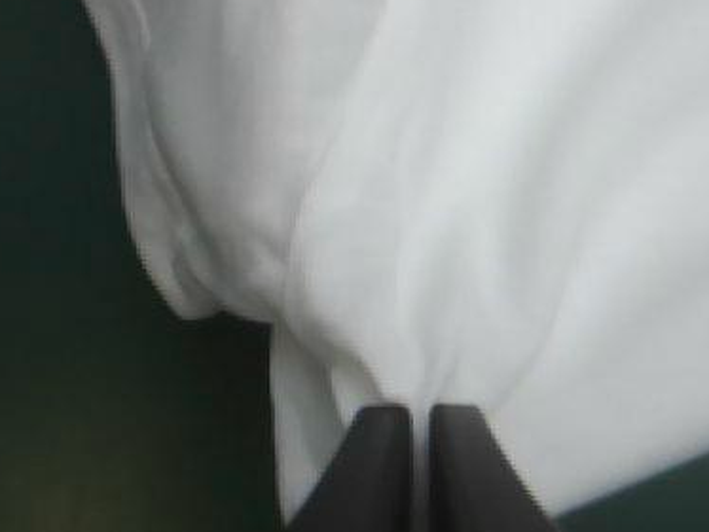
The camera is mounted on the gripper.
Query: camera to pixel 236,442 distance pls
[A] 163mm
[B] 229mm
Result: B
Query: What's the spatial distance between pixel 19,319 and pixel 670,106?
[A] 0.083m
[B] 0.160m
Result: B
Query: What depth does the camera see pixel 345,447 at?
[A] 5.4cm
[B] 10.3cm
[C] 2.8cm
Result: B
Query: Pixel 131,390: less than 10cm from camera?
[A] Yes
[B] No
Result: B
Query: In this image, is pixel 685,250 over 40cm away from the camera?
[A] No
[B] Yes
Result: A
